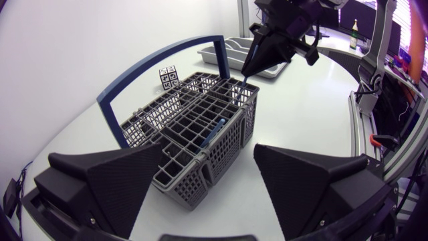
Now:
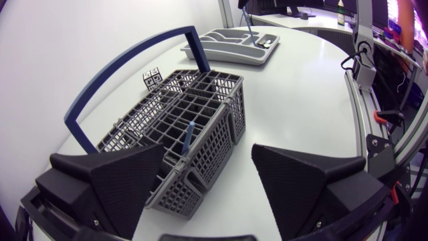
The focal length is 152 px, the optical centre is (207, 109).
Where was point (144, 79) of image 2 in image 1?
[160, 75]
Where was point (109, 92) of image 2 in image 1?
hidden
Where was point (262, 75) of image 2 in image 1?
[272, 88]
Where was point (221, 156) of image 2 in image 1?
[229, 156]
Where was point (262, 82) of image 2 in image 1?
[271, 95]
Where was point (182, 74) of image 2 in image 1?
[203, 77]
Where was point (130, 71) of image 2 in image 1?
hidden
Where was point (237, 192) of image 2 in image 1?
[239, 190]
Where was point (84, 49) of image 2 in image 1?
[104, 36]
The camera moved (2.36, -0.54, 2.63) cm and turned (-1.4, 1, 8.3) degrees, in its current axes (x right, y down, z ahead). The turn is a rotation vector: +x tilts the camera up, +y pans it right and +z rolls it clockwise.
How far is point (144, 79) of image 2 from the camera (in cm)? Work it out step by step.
In image 1: (160, 75)
Lens distortion: too large to triangulate
Depth by eye ≈ 45.7 cm
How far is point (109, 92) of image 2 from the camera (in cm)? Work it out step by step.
In image 1: hidden, so can't triangulate
Depth by eye ≈ 61.4 cm
